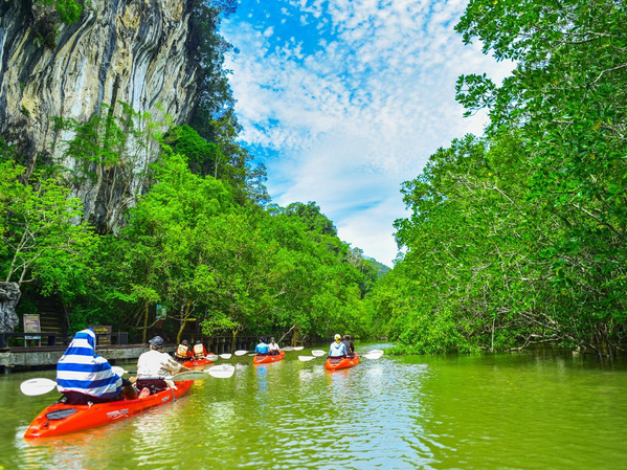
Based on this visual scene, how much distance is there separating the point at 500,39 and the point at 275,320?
3005 cm

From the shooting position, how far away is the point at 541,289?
1328 centimetres

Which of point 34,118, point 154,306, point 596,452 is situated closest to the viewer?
point 596,452

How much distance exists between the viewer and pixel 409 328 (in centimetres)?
2126

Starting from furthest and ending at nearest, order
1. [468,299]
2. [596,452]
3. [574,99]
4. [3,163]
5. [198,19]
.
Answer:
[198,19]
[3,163]
[468,299]
[574,99]
[596,452]

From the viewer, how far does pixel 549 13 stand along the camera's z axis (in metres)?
8.65

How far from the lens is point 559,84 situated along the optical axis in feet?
28.7

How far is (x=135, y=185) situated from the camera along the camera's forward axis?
3291 cm

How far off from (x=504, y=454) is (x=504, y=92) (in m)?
6.27

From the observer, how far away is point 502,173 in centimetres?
1859

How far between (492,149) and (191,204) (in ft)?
58.8

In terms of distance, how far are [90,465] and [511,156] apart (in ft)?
49.5

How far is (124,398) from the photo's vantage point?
29.2 feet

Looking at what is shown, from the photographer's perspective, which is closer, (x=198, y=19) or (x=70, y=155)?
(x=70, y=155)

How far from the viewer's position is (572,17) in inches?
344

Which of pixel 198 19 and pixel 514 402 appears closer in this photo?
pixel 514 402

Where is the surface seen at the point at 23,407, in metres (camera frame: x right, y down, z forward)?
(-5.51, 3.28, 9.19)

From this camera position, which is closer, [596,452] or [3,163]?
[596,452]

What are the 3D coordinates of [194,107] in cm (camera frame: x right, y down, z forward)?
(-1107, -1183, 4456)

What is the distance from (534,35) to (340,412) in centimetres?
749

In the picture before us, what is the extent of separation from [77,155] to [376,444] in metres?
26.0

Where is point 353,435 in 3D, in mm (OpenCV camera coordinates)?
(531, 2706, 6640)

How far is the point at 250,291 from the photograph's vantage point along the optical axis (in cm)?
2985
